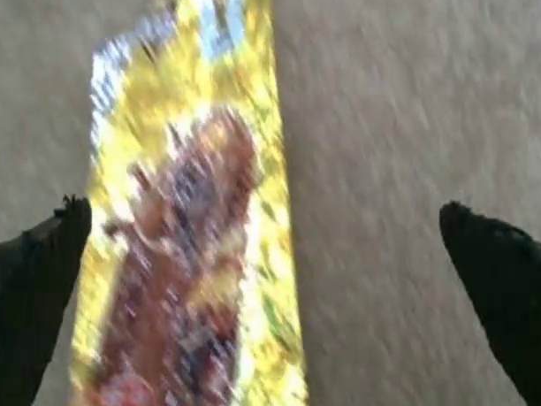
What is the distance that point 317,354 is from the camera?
13.9cm

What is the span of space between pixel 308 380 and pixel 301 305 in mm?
19

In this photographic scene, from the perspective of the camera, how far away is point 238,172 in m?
0.144

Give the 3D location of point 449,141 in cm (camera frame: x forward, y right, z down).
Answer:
(17.2, 6.8, -1.8)

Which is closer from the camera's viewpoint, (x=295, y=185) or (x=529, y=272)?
(x=529, y=272)

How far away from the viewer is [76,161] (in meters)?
0.155

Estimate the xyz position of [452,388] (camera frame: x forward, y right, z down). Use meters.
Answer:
(0.138, 0.056, 0.044)

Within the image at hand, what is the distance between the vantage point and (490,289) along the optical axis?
10.6 cm

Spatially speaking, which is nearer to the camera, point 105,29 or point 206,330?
point 206,330

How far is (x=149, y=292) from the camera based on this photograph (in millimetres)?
132

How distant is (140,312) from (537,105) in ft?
0.543

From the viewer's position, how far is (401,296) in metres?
0.147

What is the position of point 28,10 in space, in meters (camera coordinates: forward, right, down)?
(0.179, -0.105, -0.063)

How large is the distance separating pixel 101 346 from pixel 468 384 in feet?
0.377

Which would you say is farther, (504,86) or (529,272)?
(504,86)

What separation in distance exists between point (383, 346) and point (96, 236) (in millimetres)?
98

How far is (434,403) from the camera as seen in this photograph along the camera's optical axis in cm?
13.6

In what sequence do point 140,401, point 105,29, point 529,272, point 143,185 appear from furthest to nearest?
point 105,29
point 143,185
point 140,401
point 529,272

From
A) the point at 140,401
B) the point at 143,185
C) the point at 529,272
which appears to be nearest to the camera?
the point at 529,272

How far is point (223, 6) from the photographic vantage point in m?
0.162

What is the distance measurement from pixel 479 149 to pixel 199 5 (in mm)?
115

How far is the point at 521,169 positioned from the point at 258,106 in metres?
0.102

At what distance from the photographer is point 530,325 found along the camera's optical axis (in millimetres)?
94
